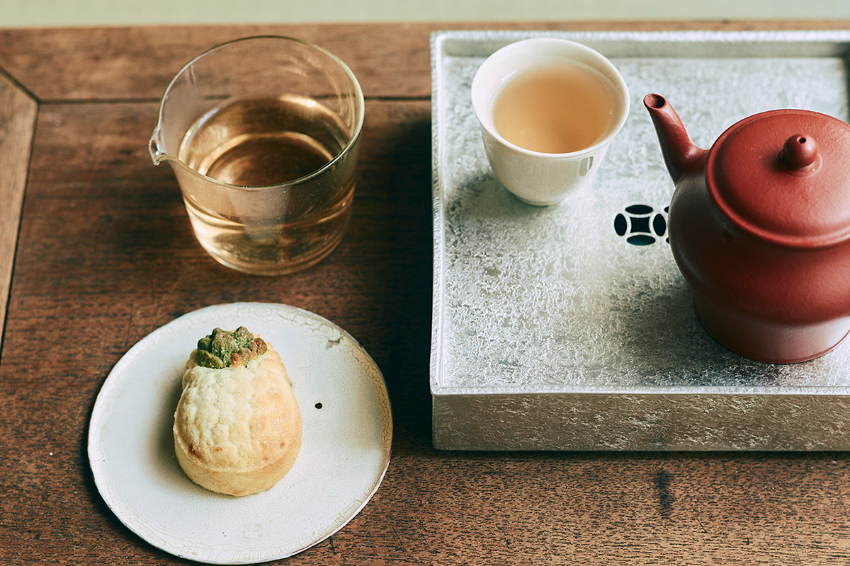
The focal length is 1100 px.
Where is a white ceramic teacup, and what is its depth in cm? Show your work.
Location: (538, 165)
Opposite edges: (540, 205), (547, 37)
Size in the image = √((547 − 540)² + (205 − 37)²) = 168 px
True size ≈ 7.2 cm
Depth = focal length × true size / size in the image = 1100 × 7.2 / 168 = 47.1 cm
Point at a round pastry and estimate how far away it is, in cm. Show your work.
Location: (236, 415)
Opposite edges: (233, 332), (239, 494)
Size in the image = √((239 − 233)² + (494 − 332)²) = 162 px
True size ≈ 6.6 cm
Depth = focal length × true size / size in the image = 1100 × 6.6 / 162 = 44.8 cm
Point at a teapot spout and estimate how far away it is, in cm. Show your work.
Location: (674, 139)
Opposite edges: (651, 94), (691, 173)
Size in the image = √((691 − 651)² + (173 − 94)²) = 89 px
True size ≈ 3.4 cm
Depth = focal length × true size / size in the image = 1100 × 3.4 / 89 = 42.0 cm
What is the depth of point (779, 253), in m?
0.393
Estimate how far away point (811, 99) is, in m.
0.521
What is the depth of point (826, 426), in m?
0.442
